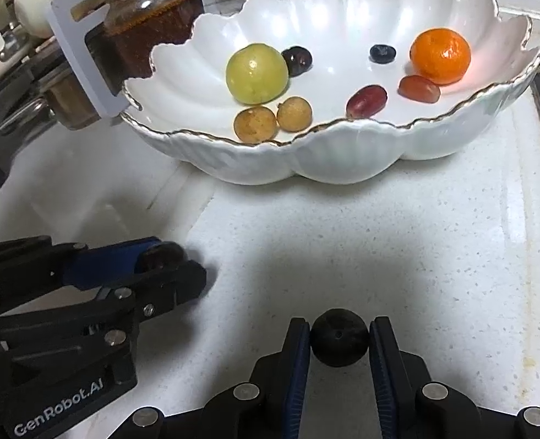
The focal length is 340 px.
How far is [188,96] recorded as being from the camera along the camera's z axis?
0.837 ft

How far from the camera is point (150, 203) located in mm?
233

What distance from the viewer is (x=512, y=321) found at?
11.1 centimetres

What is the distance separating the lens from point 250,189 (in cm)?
20.8

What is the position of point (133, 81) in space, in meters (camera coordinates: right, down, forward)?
(-0.102, -0.098, 0.217)

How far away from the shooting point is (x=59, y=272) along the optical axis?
136 millimetres

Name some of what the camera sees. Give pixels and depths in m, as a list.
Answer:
- dark berry (340,337): 0.114 m

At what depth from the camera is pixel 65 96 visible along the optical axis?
34.9cm

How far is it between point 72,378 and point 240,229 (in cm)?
12.8

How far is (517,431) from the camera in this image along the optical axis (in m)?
0.051

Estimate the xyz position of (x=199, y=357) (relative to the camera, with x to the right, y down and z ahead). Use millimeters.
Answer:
(-35, 63, 148)

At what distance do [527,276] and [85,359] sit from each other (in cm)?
17.4

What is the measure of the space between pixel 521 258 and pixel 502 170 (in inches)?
2.37

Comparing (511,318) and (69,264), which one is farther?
(69,264)

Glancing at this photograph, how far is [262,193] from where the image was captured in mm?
203

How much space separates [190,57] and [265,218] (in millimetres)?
176

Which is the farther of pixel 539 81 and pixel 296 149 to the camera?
pixel 539 81

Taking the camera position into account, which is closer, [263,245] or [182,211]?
[263,245]
